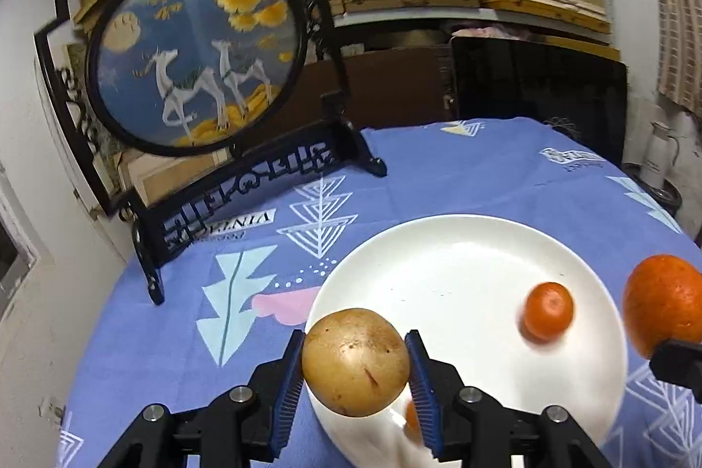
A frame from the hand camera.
Q1. Would the tan round fruit @ (354, 356) need a longer hook than the smaller orange @ (548, 314) to pull it in to the camera?
A1. no

Q2. If the smaller orange @ (548, 314) were stacked directly on top of the tan round fruit @ (354, 356), which way would the smaller orange @ (548, 314) have to shift sideways in the image: right or left?
A2. left

Q3. Swinging the camera to the left, is the smaller orange @ (548, 314) lost from view earlier or later than the middle of the current shot?
A3. earlier

